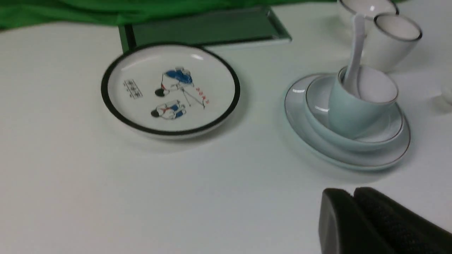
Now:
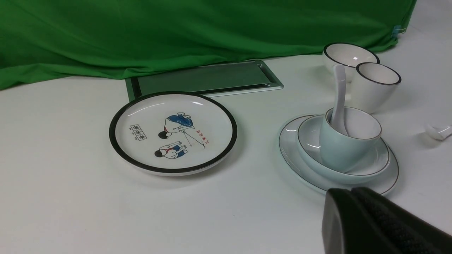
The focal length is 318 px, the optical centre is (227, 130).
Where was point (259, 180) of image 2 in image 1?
[262, 145]
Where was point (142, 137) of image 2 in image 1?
[137, 95]
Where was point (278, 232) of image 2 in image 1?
[280, 201]
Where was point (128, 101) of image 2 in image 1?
[121, 52]
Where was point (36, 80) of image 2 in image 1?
[20, 25]
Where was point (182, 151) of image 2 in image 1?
[180, 112]
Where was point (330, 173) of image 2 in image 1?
[339, 141]
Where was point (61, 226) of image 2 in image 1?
[52, 190]
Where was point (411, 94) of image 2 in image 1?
[430, 52]
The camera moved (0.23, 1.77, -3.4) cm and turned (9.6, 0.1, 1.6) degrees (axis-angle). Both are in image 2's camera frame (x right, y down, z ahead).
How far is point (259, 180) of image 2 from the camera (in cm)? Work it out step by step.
Same point in image 1: (262, 145)
Lens distortion: small
Without the rotation = (262, 145) rotated by (-9.6, -0.1, -1.6) degrees = (263, 198)
Parallax in y = 198 - 180 = 18 px
Pixels from centre = 198 - 130 = 68 px
Depth = (focal length · move down - pixels from centre · move ahead) / parallax = (318 · 1.77 - 68 · (-3.4)) / 18 = (562.86 - (-231.2)) / 18 = 794.06 / 18 = 44.1 cm
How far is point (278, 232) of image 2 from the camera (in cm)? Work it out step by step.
Same point in image 1: (280, 201)
Lens distortion: small
Without the rotation = (280, 201) rotated by (-9.6, -0.1, -1.6) degrees = (285, 258)
Parallax in y = 258 - 232 = 26 px
Pixels from centre = 258 - 130 = 128 px
Depth = (focal length · move down - pixels from centre · move ahead) / parallax = (318 · 1.77 - 128 · (-3.4)) / 26 = (562.86 - (-435.2)) / 26 = 998.06 / 26 = 38.4 cm
